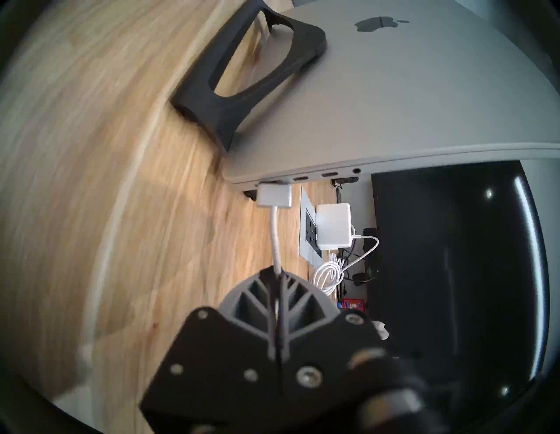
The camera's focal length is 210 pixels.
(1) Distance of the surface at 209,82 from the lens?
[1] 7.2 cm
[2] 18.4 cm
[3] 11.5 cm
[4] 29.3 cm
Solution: 3
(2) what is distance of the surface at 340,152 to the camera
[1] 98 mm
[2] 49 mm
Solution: 1
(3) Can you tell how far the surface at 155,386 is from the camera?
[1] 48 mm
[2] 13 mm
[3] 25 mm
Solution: 1
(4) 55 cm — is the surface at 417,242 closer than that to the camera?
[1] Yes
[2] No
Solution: 2
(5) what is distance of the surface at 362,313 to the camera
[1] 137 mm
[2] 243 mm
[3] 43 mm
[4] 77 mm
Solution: 4
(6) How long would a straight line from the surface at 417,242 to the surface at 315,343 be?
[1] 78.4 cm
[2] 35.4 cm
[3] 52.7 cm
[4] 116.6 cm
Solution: 4
